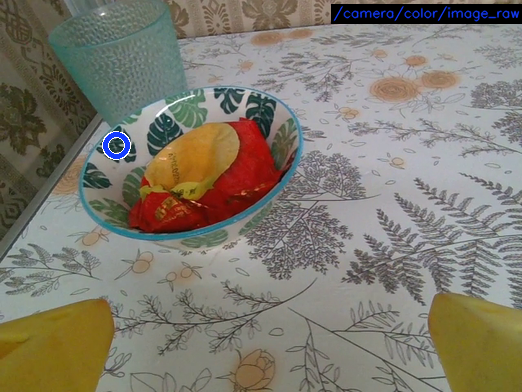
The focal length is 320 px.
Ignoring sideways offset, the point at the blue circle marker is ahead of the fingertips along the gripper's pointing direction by 5 inches.
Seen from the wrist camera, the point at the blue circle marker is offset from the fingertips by 4 inches left.
